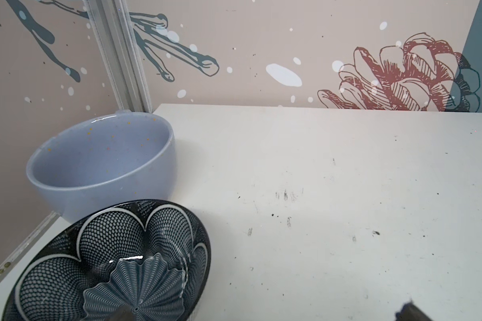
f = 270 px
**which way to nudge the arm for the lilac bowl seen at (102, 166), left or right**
left

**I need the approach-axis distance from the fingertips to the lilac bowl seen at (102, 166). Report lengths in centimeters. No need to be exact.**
20 centimeters

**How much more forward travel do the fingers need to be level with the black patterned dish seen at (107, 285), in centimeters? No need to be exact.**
8 centimeters

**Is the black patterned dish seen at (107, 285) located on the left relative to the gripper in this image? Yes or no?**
yes

